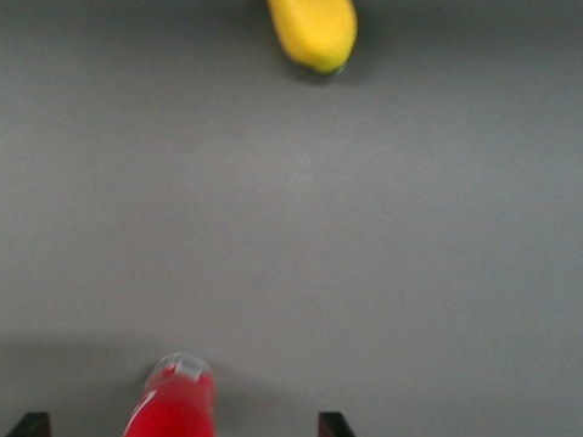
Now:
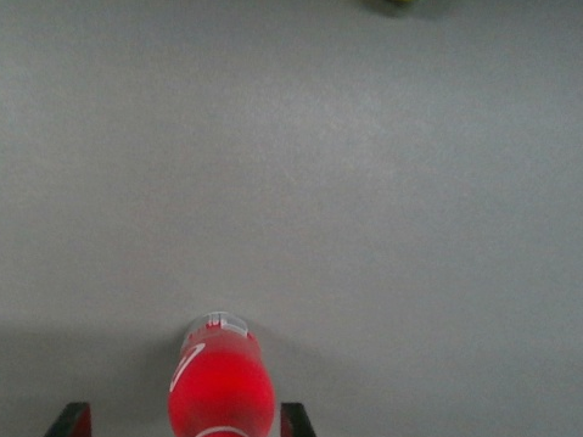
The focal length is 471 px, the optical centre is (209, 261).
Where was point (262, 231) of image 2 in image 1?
[212, 280]
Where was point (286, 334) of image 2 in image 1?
[239, 369]
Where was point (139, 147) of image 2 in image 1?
[99, 211]
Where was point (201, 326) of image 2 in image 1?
[160, 369]
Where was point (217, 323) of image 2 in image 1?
[172, 367]
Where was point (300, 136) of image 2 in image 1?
[241, 194]
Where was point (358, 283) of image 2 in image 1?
[301, 321]
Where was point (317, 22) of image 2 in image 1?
[251, 93]
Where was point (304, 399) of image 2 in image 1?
[259, 427]
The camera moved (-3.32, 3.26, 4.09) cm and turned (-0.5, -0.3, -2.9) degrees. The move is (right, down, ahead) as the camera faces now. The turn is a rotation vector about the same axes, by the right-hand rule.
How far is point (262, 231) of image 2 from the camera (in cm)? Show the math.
Match in image 1: (212, 280)
Lens distortion: small
With the camera's turn undone = (212, 280) rotated by (0.5, 0.3, 2.9) degrees = (214, 276)
Parallax in x = 214 - 262 = -48 px
Pixels from centre = 214 - 209 = 5 px
Depth = (focal length * move right - pixels from centre * move ahead) / parallax = (471 * (-3.32) - 5 * 4.09) / (-48) = (-1563.72 - 20.45) / (-48) = -1584.17 / (-48) = 33.0 cm
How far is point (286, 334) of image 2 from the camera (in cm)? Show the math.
Match in image 1: (239, 369)
Lens distortion: small
With the camera's turn undone = (239, 369) rotated by (0.5, 0.3, 2.9) degrees = (236, 366)
Parallax in x = 236 - 286 = -50 px
Pixels from centre = 236 - 209 = 27 px
Depth = (focal length * move right - pixels from centre * move ahead) / parallax = (471 * (-3.32) - 27 * 4.09) / (-50) = (-1563.72 - 110.43) / (-50) = -1674.15 / (-50) = 33.5 cm
